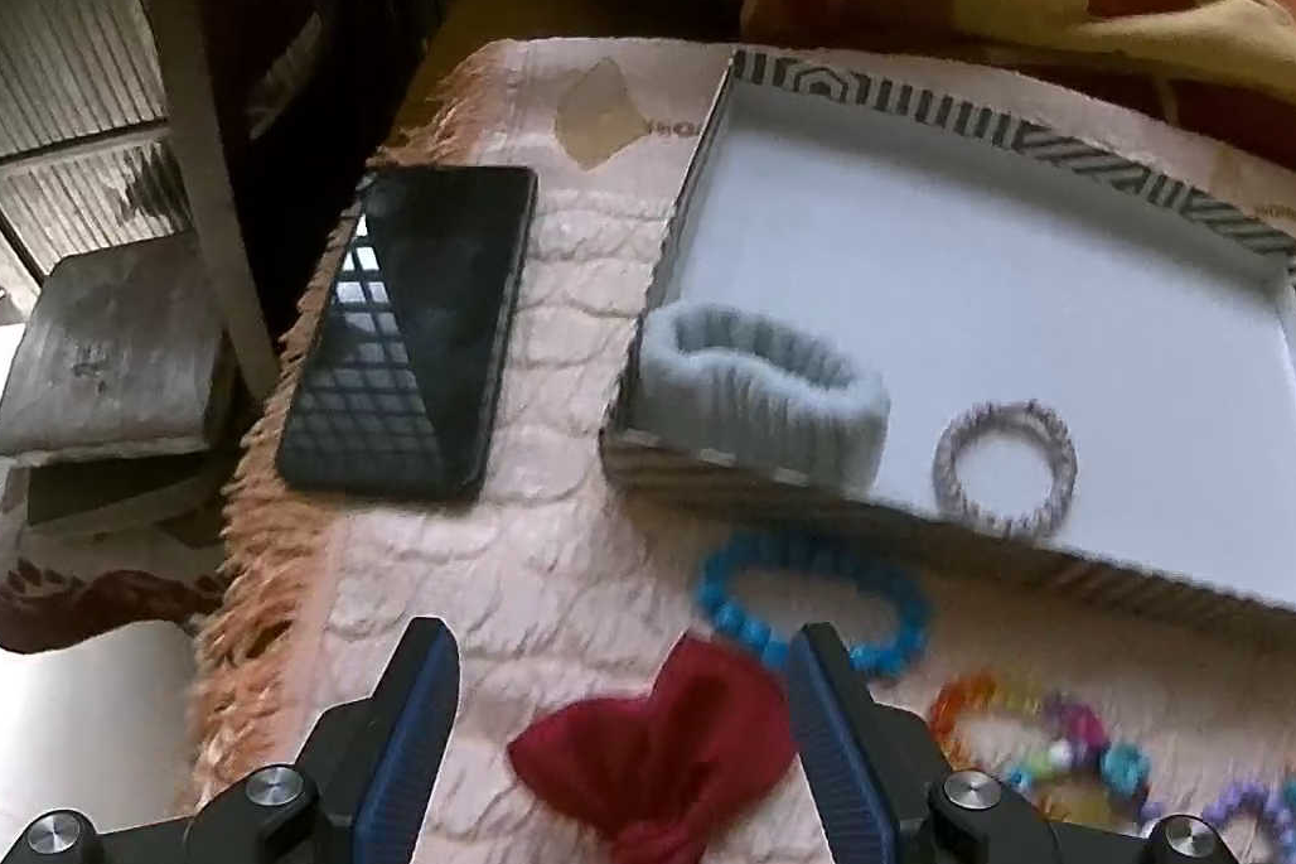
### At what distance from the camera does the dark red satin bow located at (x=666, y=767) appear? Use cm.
The camera is 19.4 centimetres from the dark red satin bow located at (x=666, y=767).

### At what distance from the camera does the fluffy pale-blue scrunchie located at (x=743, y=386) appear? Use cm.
The camera is 22.1 centimetres from the fluffy pale-blue scrunchie located at (x=743, y=386).

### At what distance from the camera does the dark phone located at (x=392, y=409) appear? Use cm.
The camera is 25.9 centimetres from the dark phone located at (x=392, y=409).

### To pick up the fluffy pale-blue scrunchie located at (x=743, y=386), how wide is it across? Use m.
Maybe 0.045 metres.

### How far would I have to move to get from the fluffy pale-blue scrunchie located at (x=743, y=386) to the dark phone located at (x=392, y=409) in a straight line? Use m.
Looks like 0.119 metres.

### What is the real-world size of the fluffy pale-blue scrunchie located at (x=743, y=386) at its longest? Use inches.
2.9 inches, roughly.

